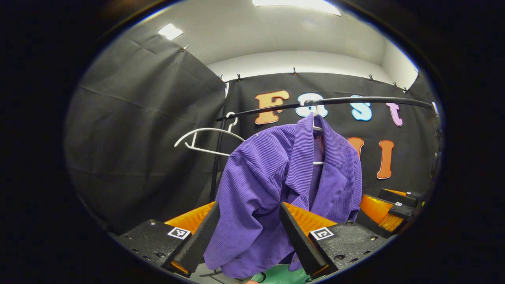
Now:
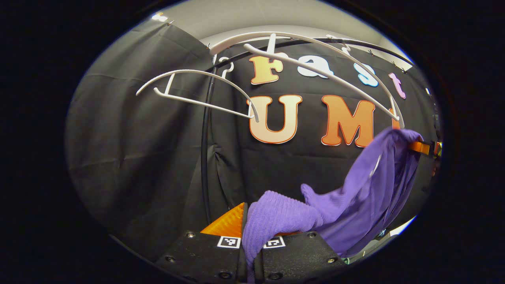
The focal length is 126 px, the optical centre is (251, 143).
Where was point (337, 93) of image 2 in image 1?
hidden
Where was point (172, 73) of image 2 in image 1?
[195, 132]
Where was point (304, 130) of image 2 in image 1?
hidden
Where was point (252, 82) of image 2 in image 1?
[256, 121]
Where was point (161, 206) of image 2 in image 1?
[171, 214]
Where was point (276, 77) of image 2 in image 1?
[276, 118]
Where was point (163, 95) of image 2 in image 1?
[191, 147]
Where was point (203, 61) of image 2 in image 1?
[216, 93]
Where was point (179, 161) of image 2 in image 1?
[191, 182]
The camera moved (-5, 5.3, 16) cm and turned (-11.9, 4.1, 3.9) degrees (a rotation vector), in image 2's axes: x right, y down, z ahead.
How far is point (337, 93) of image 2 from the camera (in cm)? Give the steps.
In image 1: hidden, so can't triangulate
Estimated depth ≈ 54.5 cm
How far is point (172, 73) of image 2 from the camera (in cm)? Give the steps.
In image 1: (195, 132)
Lens distortion: too large to triangulate
Estimated depth ≈ 16.3 cm
